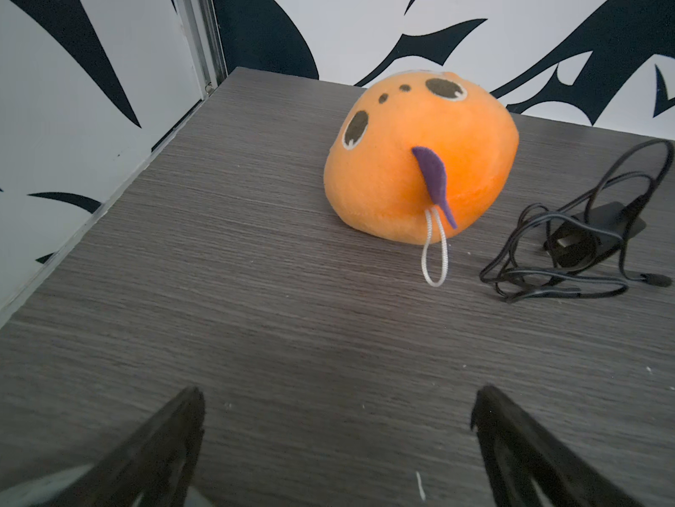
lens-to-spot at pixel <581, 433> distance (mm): 156
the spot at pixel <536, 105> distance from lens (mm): 381
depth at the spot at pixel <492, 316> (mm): 192
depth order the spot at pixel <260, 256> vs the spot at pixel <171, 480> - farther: spot at pixel <260, 256>
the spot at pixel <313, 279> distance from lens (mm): 199
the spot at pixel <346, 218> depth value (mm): 199
